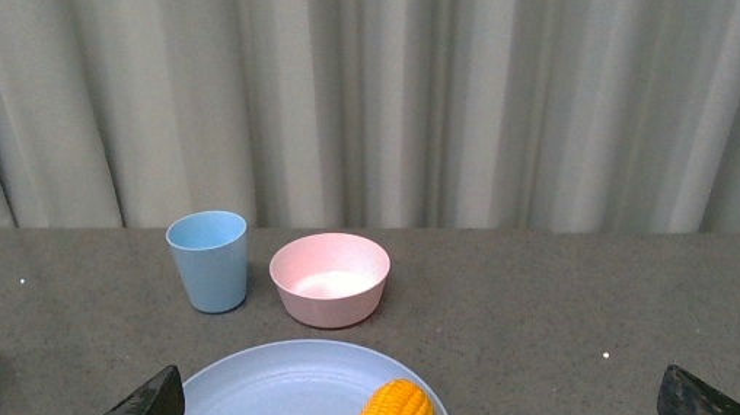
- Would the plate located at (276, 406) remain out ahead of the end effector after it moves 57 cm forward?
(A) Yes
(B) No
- B
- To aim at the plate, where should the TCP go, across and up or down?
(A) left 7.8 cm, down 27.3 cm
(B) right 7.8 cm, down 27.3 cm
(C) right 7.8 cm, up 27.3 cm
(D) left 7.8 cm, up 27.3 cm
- A
